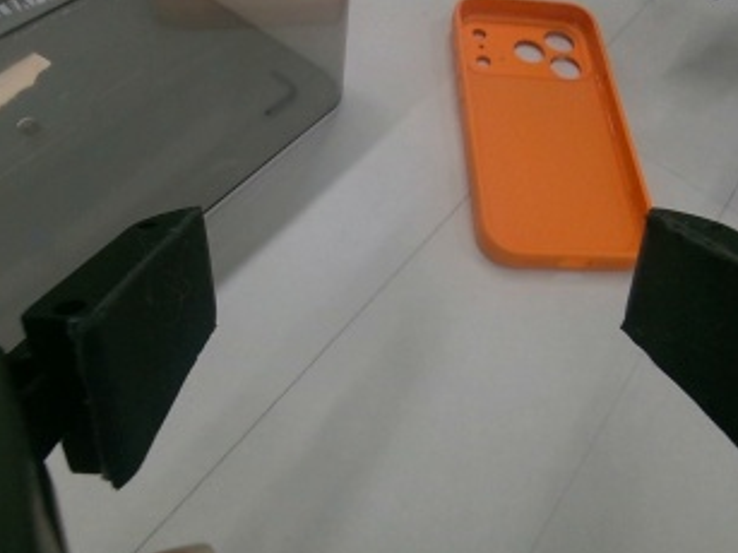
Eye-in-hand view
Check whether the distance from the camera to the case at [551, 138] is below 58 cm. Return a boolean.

true

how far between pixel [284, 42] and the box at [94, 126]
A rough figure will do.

My estimate is 9 cm.

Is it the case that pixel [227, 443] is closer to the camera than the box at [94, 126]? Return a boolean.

true

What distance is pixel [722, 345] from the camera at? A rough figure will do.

8 cm from the camera.

